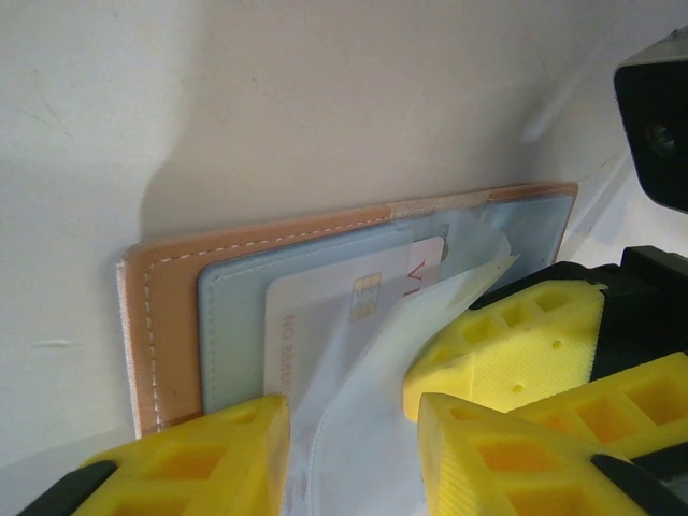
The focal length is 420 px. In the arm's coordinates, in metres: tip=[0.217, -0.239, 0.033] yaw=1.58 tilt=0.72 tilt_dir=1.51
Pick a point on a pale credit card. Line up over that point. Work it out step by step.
Pale credit card: pixel (323, 312)
Spot straight below the gripper: (313, 380)
Offset right in the image ≈ 0.003 m
Offset up in the image ≈ 0.019 m
Image right, in the arm's axes = (cos(yaw), sin(yaw)) = (cos(1.58), sin(1.58)) = (-0.009, 1.000)
Image up, in the arm's axes = (-sin(yaw), cos(yaw)) = (-1.000, -0.009)
Move = offset right × image right + offset up × image up = 0.003 × (-0.009, 1.000) + 0.019 × (-1.000, -0.009) = (-0.019, 0.003) m
New position = tip + move = (0.217, -0.239) + (-0.019, 0.003) = (0.198, -0.236) m
Length of the move = √((-0.019)² + 0.003²) = 0.019 m
Lined up to begin with (within 0.02 m)? 0.019 < 0.02, so yes
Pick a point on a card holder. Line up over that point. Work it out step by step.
Card holder: pixel (161, 323)
Spot straight below the gripper: (313, 380)
Offset right in the image ≈ -0.030 m
Offset up in the image ≈ 0.032 m
Image right, in the arm's axes = (cos(yaw), sin(yaw)) = (cos(1.58), sin(1.58)) = (-0.009, 1.000)
Image up, in the arm's axes = (-sin(yaw), cos(yaw)) = (-1.000, -0.009)
Move = offset right × image right + offset up × image up = -0.030 × (-0.009, 1.000) + 0.032 × (-1.000, -0.009) = (-0.032, -0.030) m
New position = tip + move = (0.217, -0.239) + (-0.032, -0.030) = (0.185, -0.269) m
Length of the move = √((-0.032)² + (-0.030)²) = 0.044 m
Lined up to begin with (within 0.02 m)? 0.044 ≥ 0.02, so no
